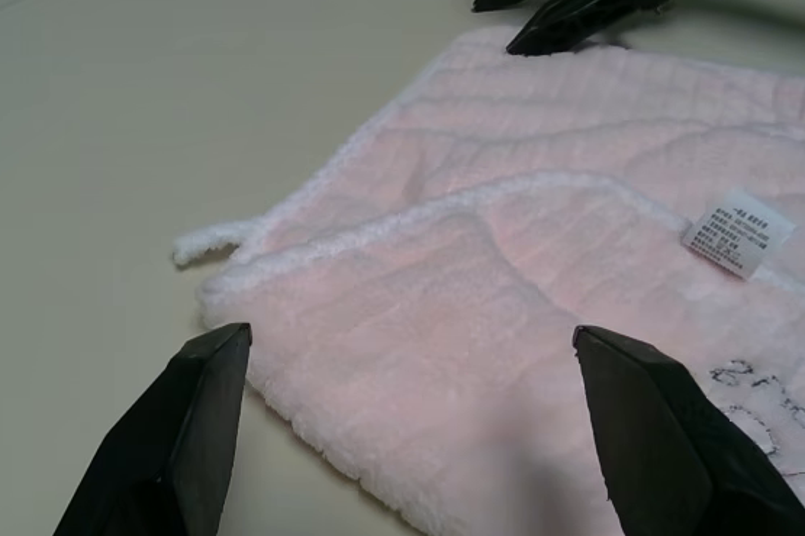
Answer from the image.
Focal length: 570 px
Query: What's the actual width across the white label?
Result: 2.8 cm
